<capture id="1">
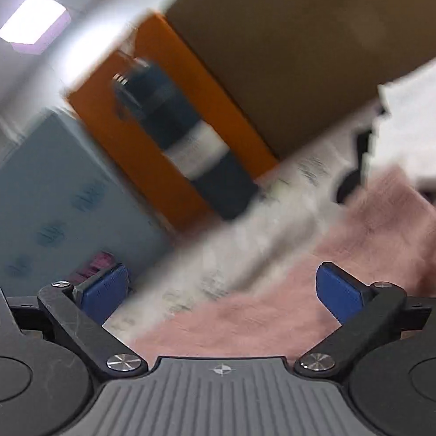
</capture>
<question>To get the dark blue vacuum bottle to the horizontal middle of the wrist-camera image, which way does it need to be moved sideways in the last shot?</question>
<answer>right</answer>
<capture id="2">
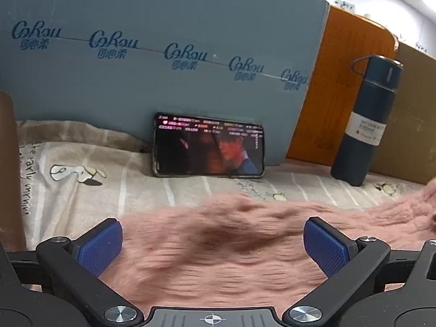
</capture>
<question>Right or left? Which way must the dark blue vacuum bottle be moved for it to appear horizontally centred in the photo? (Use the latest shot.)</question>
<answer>left</answer>
